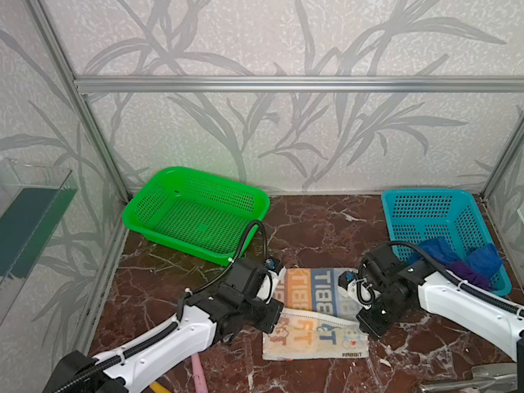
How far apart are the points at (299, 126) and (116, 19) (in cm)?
51.4
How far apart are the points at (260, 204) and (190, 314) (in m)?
0.557
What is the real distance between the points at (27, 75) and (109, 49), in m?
0.191
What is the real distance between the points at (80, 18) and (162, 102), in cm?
25.0
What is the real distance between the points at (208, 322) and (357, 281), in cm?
34.9
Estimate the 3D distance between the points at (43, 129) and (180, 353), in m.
0.678
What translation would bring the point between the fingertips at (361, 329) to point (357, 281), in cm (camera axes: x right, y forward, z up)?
-2.3, -6.8, 12.0
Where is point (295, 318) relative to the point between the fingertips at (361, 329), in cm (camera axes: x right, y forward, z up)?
-15.2, 2.0, 2.0
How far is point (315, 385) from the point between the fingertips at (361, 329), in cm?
16.3
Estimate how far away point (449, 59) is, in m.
0.948
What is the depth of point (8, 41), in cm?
77.0
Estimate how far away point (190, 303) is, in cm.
61.3
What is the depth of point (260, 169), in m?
1.208
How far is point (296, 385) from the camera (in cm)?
86.0
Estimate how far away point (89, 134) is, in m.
1.052
